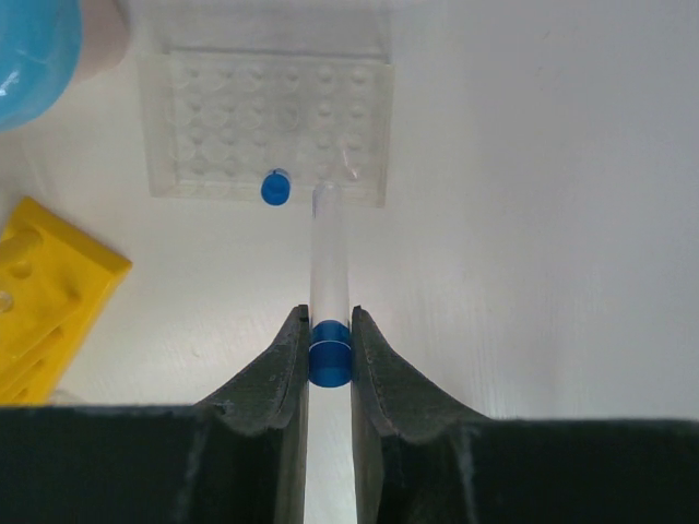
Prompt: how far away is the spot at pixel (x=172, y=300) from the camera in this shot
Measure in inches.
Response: 12.8

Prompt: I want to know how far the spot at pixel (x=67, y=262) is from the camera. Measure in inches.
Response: 11.8

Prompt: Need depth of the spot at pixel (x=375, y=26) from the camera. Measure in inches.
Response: 10.3

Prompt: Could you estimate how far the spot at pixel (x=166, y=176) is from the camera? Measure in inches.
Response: 11.5

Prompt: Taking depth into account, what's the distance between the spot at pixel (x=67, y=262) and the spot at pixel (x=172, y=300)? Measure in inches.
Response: 2.8

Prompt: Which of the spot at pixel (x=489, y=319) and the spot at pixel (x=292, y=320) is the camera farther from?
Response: spot at pixel (x=489, y=319)

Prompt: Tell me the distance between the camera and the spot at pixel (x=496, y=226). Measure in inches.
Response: 12.0

